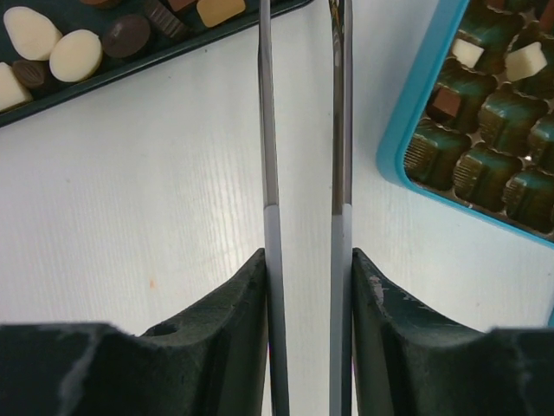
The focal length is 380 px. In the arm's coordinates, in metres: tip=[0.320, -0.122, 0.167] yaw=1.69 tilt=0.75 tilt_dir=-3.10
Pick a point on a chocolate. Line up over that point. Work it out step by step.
Chocolate: at (126, 38)
Going straight down, the gripper lands at: (299, 206)
Gap right in the image ≈ -0.117 m
Gap up in the image ≈ 0.122 m
Image right, in the arm's axes = (cos(yaw), sin(yaw)) = (cos(1.69), sin(1.69)) = (-0.119, 0.993)
Image up, in the arm's axes = (-sin(yaw), cos(yaw)) = (-0.993, -0.119)
Move = gap right · image right + gap up · image up = -0.117 · (-0.119, 0.993) + 0.122 · (-0.993, -0.119) = (-0.107, -0.131) m
New position = tip + move = (0.320, -0.122) + (-0.107, -0.131) = (0.213, -0.253) m
Distance to move = √((-0.107)² + (-0.131)²) = 0.169 m
Already lined up (within 0.02 m)? 0.169 ≥ 0.02, so no
